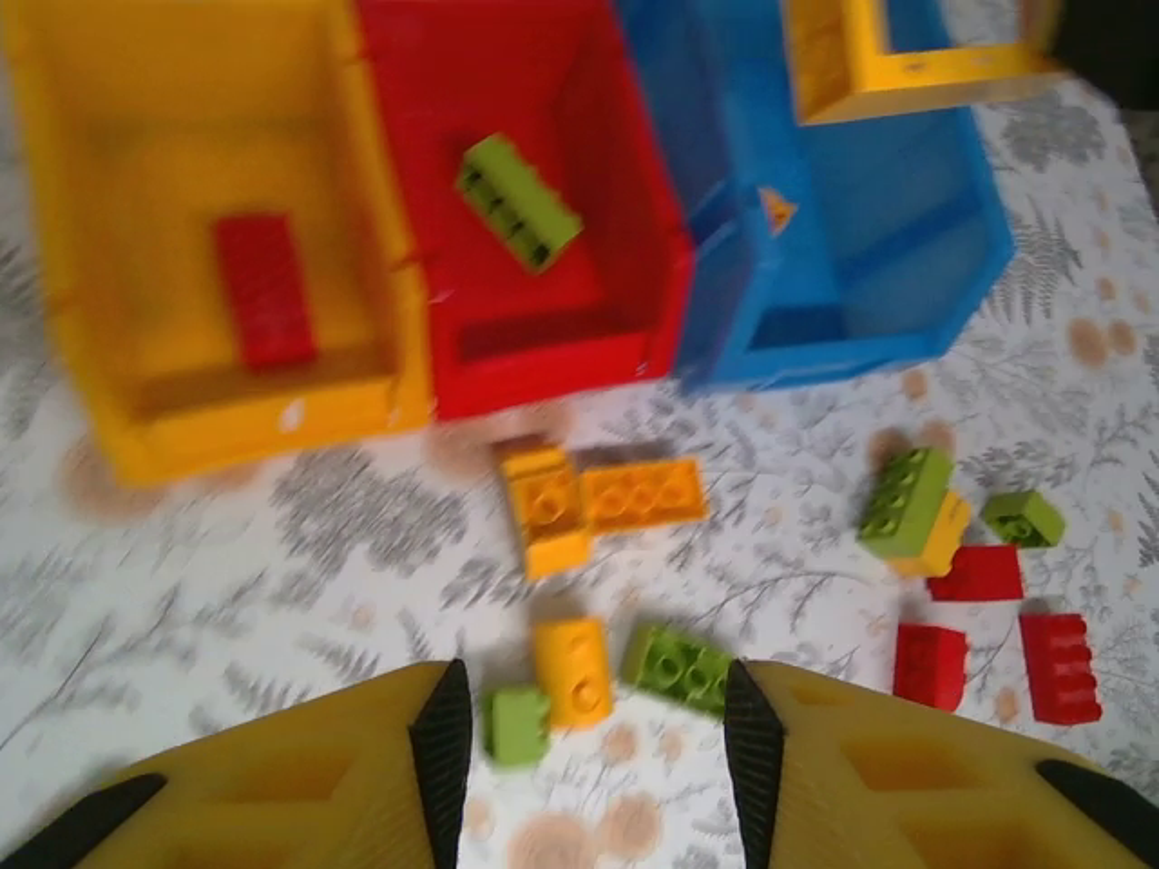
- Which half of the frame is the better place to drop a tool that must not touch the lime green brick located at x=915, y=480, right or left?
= left
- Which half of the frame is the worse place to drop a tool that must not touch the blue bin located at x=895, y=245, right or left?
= right
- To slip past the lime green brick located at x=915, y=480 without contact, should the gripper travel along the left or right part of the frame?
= left
